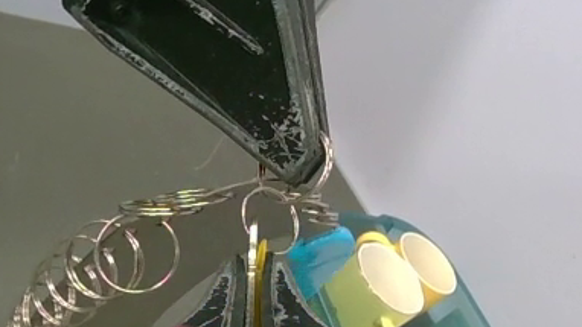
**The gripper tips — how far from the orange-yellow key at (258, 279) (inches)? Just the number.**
0.5

